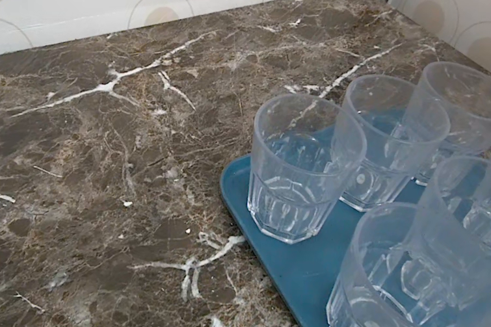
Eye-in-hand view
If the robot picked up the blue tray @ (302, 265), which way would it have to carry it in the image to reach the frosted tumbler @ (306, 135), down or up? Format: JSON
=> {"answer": "up"}
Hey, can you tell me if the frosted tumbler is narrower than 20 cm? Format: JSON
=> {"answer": true}
